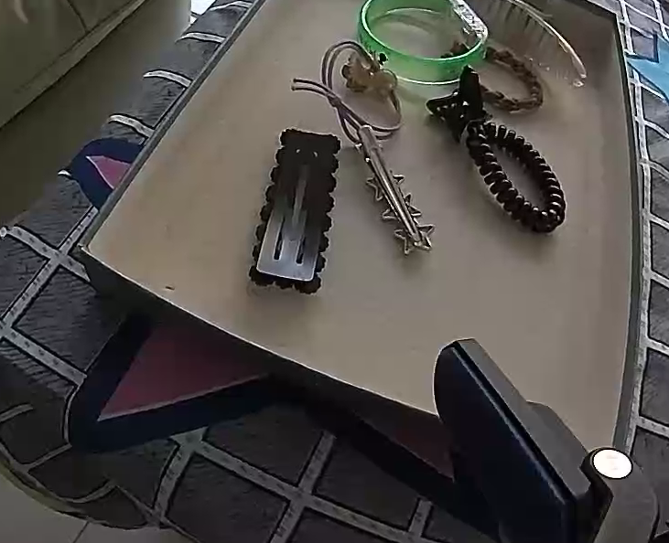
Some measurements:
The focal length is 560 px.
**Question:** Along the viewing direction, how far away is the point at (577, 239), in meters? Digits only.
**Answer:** 0.264

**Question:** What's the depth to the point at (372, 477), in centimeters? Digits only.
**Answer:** 19.6

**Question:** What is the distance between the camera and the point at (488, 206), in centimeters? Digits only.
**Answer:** 26.1

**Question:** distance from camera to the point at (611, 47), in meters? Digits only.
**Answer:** 0.319

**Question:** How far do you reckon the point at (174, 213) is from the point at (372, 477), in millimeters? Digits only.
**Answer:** 132

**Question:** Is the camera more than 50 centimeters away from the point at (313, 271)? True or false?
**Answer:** False.

